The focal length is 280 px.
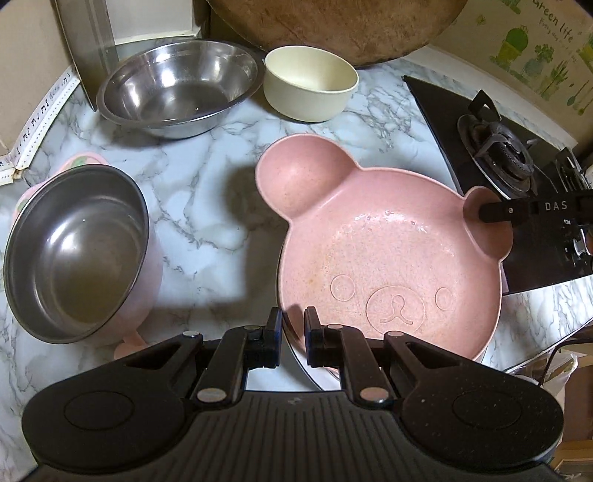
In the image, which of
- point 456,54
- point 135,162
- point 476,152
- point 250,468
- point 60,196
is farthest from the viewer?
point 456,54

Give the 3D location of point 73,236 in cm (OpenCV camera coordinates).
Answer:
(-17.5, -0.8, 16.9)

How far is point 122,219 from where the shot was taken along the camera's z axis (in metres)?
0.178

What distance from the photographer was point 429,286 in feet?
0.640

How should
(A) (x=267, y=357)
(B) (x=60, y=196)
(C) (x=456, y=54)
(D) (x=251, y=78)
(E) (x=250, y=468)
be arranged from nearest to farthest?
(E) (x=250, y=468) < (A) (x=267, y=357) < (B) (x=60, y=196) < (D) (x=251, y=78) < (C) (x=456, y=54)

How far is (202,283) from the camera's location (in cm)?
21.0

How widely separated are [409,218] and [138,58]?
0.355 metres

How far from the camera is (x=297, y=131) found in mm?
296

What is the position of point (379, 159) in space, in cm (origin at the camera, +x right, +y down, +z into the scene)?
(10.1, -10.2, 30.4)

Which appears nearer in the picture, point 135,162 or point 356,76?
point 135,162

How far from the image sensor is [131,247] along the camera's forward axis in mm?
178

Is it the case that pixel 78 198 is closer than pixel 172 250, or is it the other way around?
pixel 78 198

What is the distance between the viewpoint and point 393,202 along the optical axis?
20.8 cm

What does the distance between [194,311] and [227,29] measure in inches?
16.87

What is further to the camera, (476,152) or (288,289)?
(476,152)

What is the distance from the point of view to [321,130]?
30.4 centimetres

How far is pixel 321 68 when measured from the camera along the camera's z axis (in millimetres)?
312

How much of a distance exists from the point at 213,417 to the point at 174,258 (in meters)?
0.184

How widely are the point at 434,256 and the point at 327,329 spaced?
0.140 meters

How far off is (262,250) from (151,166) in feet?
0.472

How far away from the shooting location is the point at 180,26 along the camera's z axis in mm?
269

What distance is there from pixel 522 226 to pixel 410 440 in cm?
42.9

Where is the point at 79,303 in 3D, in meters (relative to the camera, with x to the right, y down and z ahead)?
(-0.158, 0.041, 0.157)
